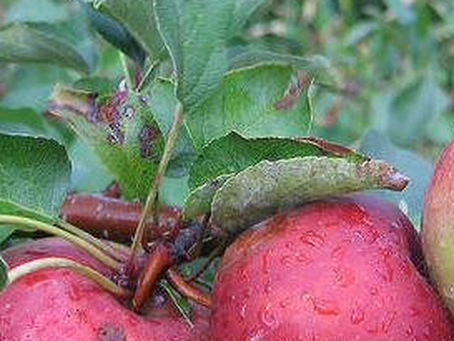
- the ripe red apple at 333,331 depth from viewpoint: 35.0 cm
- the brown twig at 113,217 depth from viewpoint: 42.8 cm
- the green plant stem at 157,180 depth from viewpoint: 37.8 cm
